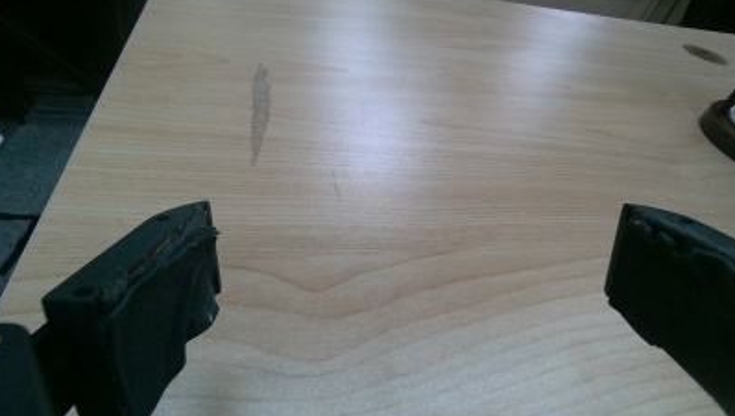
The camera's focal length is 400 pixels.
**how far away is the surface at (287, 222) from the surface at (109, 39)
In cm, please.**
131.2

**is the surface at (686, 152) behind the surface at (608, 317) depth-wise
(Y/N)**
Y

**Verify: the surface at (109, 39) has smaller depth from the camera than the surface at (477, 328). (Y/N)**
N

